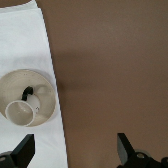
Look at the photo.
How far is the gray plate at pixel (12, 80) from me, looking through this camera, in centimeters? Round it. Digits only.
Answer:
51
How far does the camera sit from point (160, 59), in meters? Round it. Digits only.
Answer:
0.50
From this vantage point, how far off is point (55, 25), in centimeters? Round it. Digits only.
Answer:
47
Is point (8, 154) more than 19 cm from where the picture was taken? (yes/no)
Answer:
no
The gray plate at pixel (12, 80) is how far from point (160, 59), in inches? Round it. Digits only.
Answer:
21
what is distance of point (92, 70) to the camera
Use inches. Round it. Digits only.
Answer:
20
